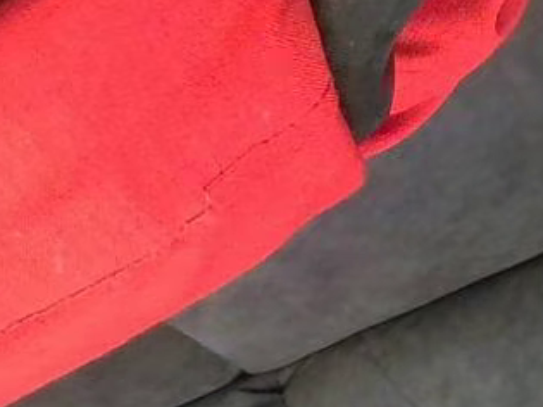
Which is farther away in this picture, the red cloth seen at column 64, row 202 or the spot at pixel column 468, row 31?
The spot at pixel column 468, row 31.
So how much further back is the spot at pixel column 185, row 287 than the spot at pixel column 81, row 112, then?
Roughly 2.5 cm.
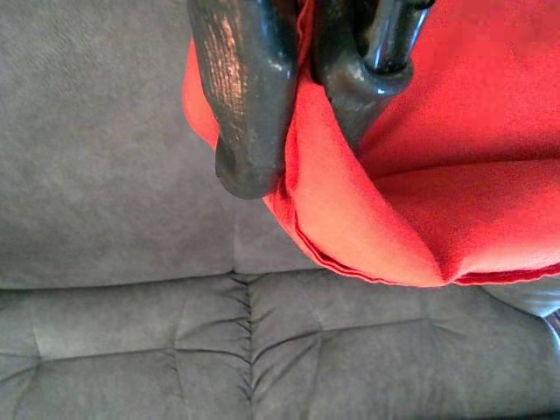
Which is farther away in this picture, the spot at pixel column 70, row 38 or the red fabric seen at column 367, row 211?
The spot at pixel column 70, row 38.
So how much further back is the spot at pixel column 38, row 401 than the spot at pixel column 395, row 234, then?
Roughly 52.5 cm.
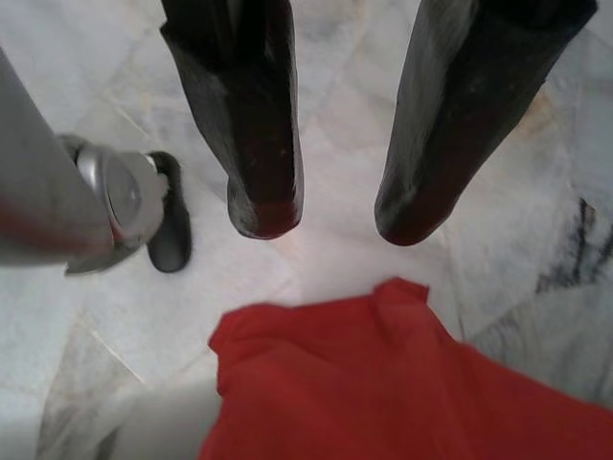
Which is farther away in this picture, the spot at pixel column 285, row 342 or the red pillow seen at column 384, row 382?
The spot at pixel column 285, row 342.
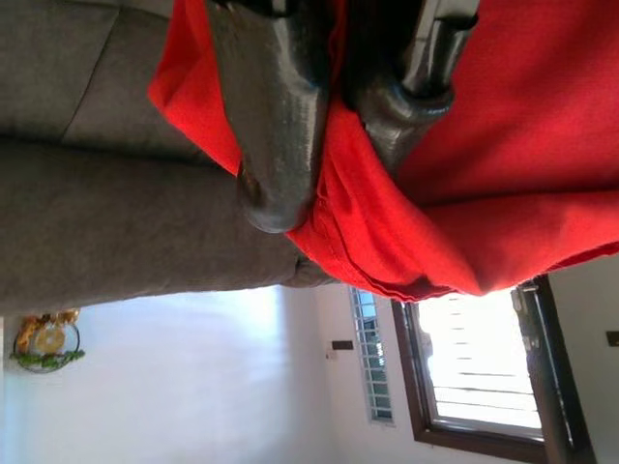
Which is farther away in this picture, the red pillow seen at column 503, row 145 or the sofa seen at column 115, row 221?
The sofa.
